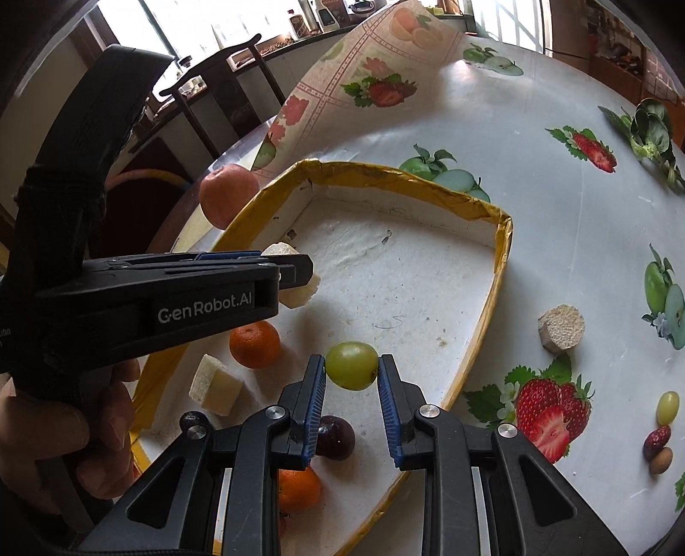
### Estimate the distance that separates the point at (481, 348) and the point at (486, 225).
A: 4.1 centimeters
B: 8.3 centimeters
B: 8.3 centimeters

### How far away from the viewer does the point at (363, 286) sit?
A: 19.0 centimeters
B: 30.7 centimeters
A: 19.0 centimeters

### Based on this photo, what's the distance between the point at (363, 286) and the point at (402, 394)?
A: 23.0 centimeters
B: 11.1 centimeters
C: 5.4 centimeters
D: 47.5 centimeters
B: 11.1 centimeters

### Give an estimate of the distance between the point at (502, 147) and the point at (272, 258).
A: 83.3 centimeters
B: 22.7 centimeters
C: 43.5 centimeters
B: 22.7 centimeters

### The point at (402, 394) and the point at (486, 225): which of them is farther from the lens?
A: the point at (486, 225)
B: the point at (402, 394)
A: the point at (486, 225)

### How far is the point at (481, 348) from where the picture was taken?
A: 4.1 centimeters
B: 7.8 centimeters
C: 14.9 centimeters
D: 2.2 centimeters
C: 14.9 centimeters

### Which sits further from the lens, the point at (502, 147) or the point at (303, 134)?
A: the point at (303, 134)
B: the point at (502, 147)
A: the point at (303, 134)

